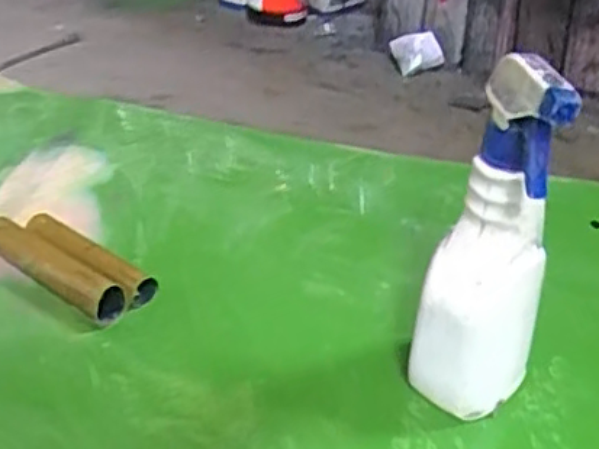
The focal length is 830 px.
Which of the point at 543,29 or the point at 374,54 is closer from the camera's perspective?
the point at 543,29

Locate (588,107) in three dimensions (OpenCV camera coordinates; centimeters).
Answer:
(67.0, -27.1, 191.4)

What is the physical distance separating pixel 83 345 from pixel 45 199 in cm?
22.7

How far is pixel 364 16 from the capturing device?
2430 mm

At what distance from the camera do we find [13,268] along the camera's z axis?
2.074 feet

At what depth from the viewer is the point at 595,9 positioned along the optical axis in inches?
71.10

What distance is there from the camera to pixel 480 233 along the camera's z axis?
1.560 ft

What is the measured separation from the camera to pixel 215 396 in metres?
0.54

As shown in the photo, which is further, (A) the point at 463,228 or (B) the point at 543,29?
(B) the point at 543,29

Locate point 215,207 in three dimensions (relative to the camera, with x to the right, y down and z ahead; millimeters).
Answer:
(-73, -14, 728)

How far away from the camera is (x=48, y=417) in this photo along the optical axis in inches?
20.98

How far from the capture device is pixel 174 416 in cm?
52.8

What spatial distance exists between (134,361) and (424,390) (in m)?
0.19

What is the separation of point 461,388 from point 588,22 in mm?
1517

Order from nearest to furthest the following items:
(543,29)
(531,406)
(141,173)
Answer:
(531,406) < (141,173) < (543,29)

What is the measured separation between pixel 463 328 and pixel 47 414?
0.876 ft

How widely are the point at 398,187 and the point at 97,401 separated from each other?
1.103 feet

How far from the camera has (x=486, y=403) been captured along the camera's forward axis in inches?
20.37

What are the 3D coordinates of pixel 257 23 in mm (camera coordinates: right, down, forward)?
(-116, -553, 2306)

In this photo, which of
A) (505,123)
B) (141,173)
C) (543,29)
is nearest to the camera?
(505,123)

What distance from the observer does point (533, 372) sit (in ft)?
1.83

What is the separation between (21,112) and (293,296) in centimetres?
45.7

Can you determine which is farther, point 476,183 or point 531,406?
point 531,406
